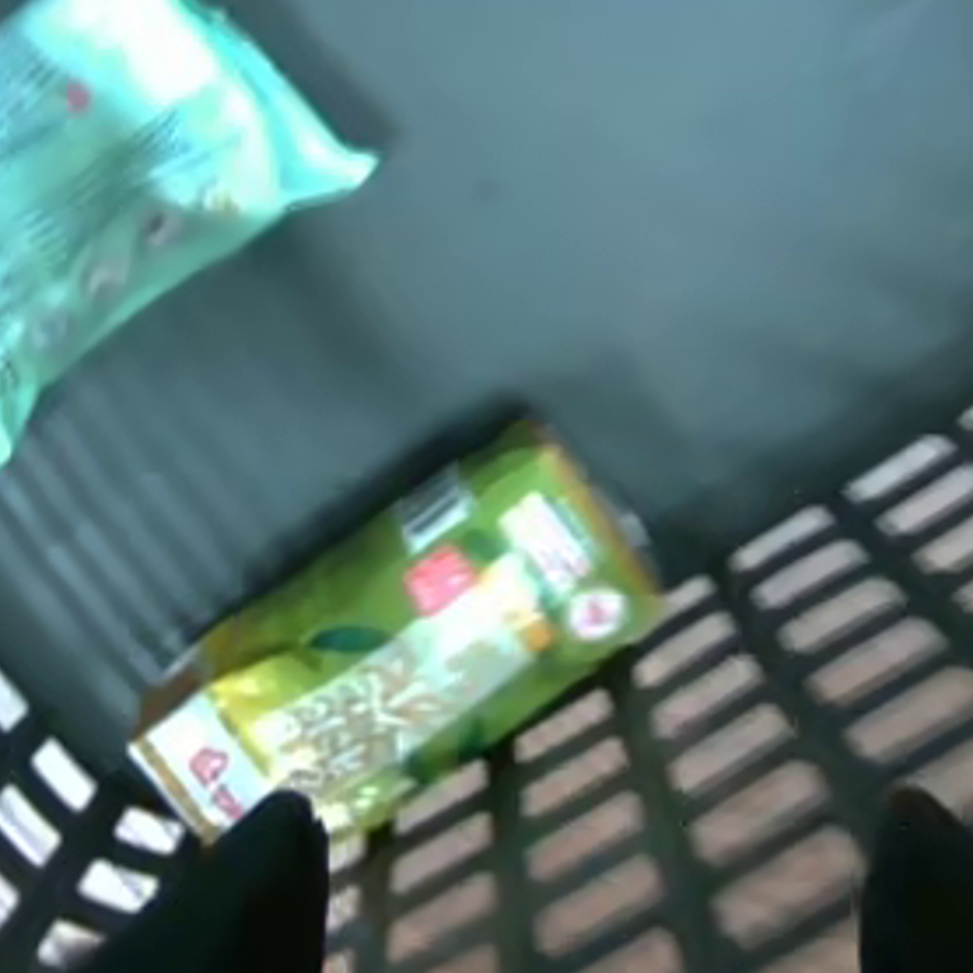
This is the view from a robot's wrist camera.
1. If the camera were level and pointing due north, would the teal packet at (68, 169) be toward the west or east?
West.
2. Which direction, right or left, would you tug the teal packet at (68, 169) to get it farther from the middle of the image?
Left.
